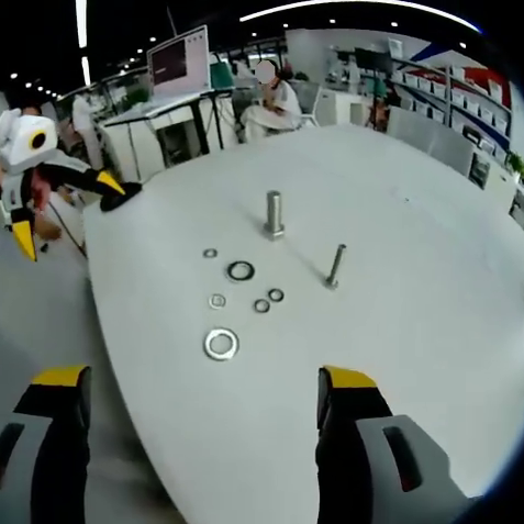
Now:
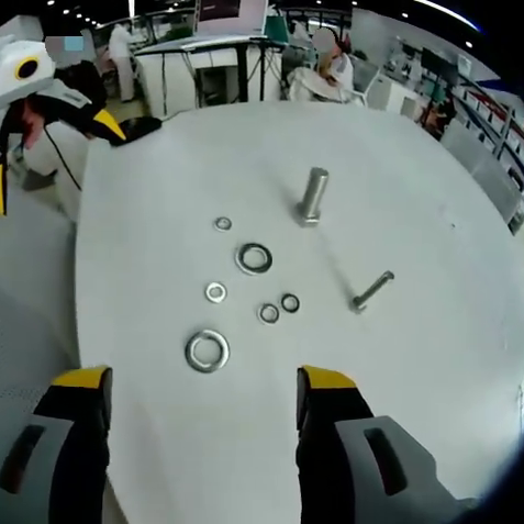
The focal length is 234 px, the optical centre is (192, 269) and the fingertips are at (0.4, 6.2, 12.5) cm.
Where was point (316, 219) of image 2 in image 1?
[282, 231]
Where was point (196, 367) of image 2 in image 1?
[213, 358]
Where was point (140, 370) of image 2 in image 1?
[168, 375]
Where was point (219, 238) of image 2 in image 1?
[209, 264]
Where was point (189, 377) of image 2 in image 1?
[209, 367]
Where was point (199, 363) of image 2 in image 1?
[215, 354]
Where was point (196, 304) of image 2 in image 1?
[203, 313]
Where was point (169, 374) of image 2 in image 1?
[192, 370]
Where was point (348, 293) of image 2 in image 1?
[321, 277]
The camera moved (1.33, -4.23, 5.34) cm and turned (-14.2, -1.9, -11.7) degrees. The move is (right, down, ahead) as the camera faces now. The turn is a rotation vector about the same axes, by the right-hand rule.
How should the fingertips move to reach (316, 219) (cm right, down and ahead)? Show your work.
In image 1: (282, 231)
Lens distortion: too large to triangulate
Depth by eye ≈ 22.0 cm
Right of the camera ≈ 13.2 cm
Down from the camera ≈ -5.3 cm
Offset = (right, down, depth) - fingertips = (13.2, -5.3, 22.0) - (0.4, 6.2, 12.5) = (12.8, -11.5, 9.5) cm
Would closing now pinch that exact spot? no
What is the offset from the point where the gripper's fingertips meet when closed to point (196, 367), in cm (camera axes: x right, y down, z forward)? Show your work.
In image 1: (213, 358)
Lens distortion: small
Without the rotation = (213, 358) rotated by (14.2, 1.9, 11.7) degrees = (208, 300)
Disparity in y = 300 - 367 = -67 px
Pixels from centre = 300 - 269 = 31 px
Depth = (focal length × move down - pixels from centre × move ahead) / disparity = (234 × (-4.23) - 31 × 5.34) / (-67) = (-989.82 - 165.54) / (-67) = -1155.36 / (-67) = 17.2 cm
Right of the camera ≈ 0.3 cm
Down from the camera ≈ 7.7 cm
Offset = (right, down, depth) - fingertips = (0.3, 7.7, 17.2) - (0.4, 6.2, 12.5) = (-0.1, 1.5, 4.7) cm
Would closing now pinch that exact spot? no
